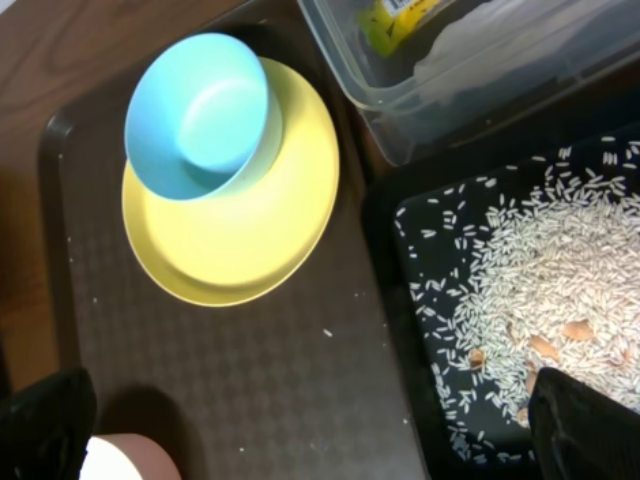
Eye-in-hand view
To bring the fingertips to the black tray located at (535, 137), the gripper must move 13 cm right, 2 cm up and 19 cm forward.
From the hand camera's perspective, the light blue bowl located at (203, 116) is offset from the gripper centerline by 2 cm up.
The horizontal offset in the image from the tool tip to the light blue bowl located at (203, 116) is 8 cm left.
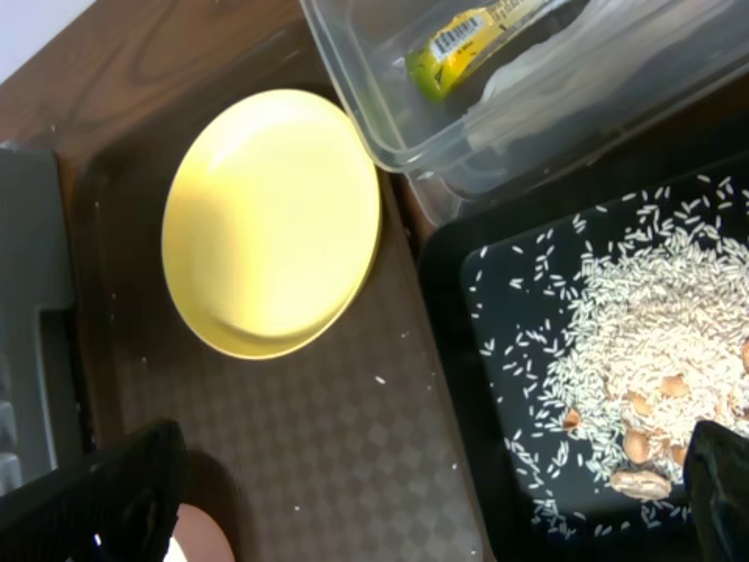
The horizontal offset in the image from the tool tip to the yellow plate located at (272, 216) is 11 cm left.
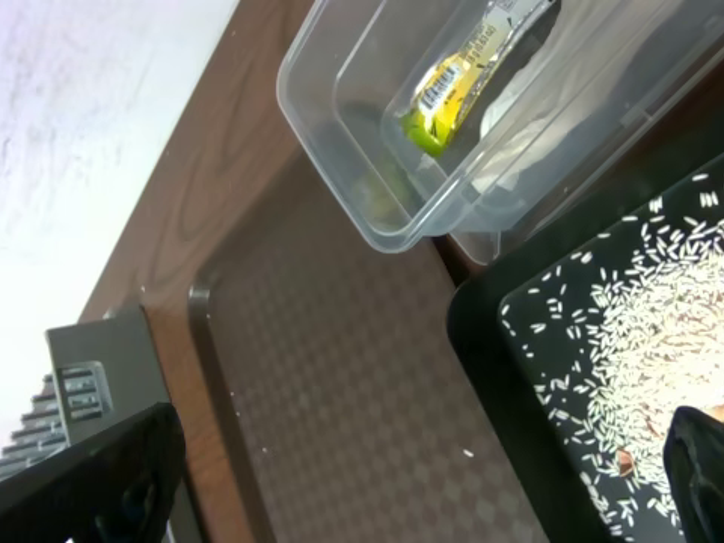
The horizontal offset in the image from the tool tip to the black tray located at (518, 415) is 5 cm right.
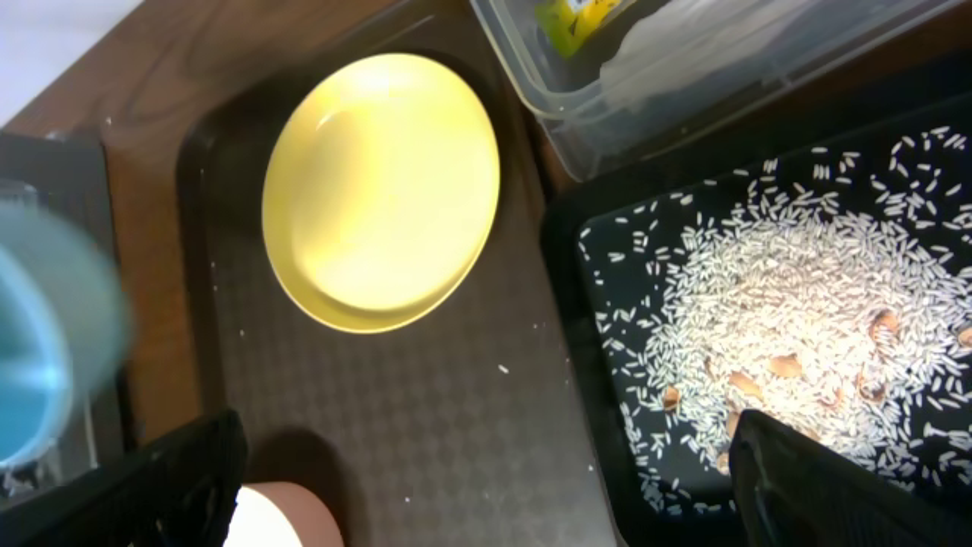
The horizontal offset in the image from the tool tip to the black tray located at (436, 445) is 3 cm left.
